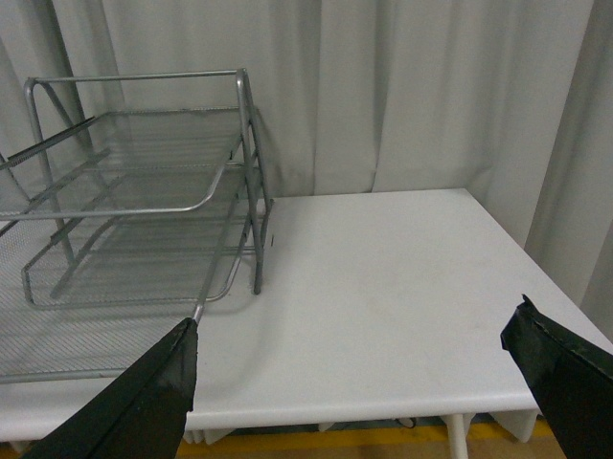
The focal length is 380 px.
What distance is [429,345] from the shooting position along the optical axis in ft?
1.40

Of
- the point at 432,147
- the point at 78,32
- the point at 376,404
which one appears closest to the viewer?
the point at 376,404

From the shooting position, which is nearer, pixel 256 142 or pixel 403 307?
pixel 403 307

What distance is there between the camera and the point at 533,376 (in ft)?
0.30

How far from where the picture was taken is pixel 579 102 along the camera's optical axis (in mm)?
646

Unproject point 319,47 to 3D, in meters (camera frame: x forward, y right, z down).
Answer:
(0.612, 0.020, -0.302)

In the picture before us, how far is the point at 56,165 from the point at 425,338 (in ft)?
1.75

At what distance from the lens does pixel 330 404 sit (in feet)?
1.21

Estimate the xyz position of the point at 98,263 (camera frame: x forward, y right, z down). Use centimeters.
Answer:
(58.9, -32.5, 4.6)

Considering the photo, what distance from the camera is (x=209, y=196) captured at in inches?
14.79

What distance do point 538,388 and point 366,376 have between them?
32.6cm

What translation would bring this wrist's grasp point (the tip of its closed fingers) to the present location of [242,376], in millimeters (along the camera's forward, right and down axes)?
(300, -75, 128)

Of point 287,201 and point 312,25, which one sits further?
point 287,201

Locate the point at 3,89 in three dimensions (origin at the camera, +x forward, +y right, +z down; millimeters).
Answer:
(623, -500, -239)

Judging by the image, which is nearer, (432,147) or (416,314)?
(416,314)

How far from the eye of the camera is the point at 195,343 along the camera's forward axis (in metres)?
0.10

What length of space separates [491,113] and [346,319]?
47.9 centimetres

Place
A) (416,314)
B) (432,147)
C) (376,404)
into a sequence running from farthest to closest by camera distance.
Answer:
(432,147) → (416,314) → (376,404)

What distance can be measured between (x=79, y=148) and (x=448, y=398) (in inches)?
24.06

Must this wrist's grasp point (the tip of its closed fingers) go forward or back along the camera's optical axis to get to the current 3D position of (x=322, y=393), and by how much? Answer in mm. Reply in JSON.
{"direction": "forward", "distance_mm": 280}

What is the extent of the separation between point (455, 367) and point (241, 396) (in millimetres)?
224

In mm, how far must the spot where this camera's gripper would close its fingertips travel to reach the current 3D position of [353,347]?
350

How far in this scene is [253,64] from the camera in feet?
2.03

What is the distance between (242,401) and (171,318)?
159 mm

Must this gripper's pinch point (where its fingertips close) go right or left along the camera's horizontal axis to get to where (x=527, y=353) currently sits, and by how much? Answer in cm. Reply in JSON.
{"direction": "right", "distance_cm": 4.6}

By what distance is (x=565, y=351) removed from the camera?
0.08 metres

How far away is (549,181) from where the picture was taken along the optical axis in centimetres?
72.3
